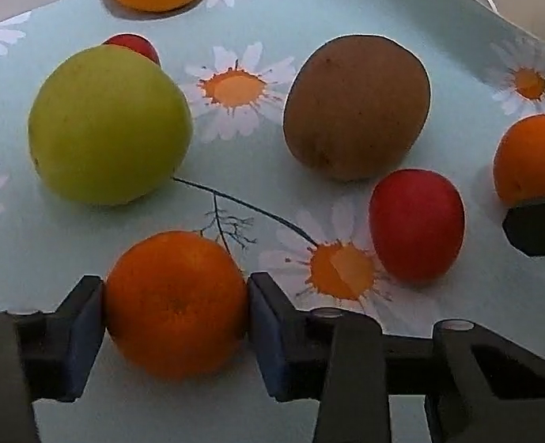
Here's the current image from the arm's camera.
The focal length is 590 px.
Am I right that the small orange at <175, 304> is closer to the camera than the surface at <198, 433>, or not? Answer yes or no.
yes
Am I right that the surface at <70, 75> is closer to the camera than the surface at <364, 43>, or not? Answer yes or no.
yes
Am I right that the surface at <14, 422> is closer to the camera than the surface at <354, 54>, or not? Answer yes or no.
yes
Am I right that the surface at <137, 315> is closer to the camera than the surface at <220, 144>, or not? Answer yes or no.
yes
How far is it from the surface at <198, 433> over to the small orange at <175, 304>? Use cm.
roughly 4.4cm
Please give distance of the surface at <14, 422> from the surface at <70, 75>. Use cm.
roughly 13.7cm
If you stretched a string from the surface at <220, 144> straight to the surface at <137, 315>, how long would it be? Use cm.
roughly 10.9cm
